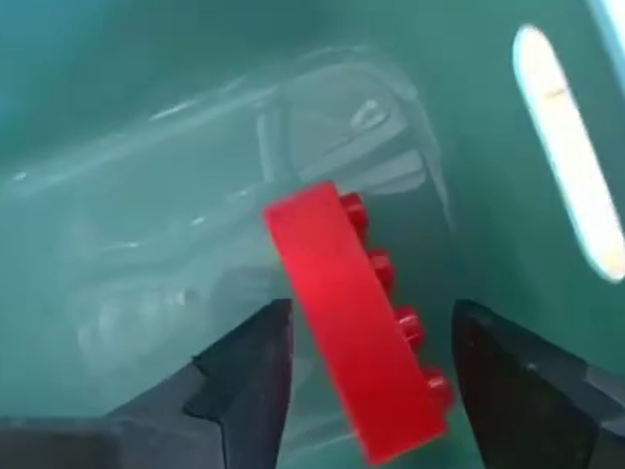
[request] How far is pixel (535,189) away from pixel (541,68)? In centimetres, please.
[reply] Somewhere around 6.6 centimetres.
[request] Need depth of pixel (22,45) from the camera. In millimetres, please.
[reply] It's 117 millimetres away.
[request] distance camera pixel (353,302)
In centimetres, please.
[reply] 12.4 centimetres, roughly.
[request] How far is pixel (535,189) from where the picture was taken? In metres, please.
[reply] It's roughly 0.108 metres from the lens.
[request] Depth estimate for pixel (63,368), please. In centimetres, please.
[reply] Its depth is about 17.4 centimetres.
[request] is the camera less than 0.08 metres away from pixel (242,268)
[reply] No
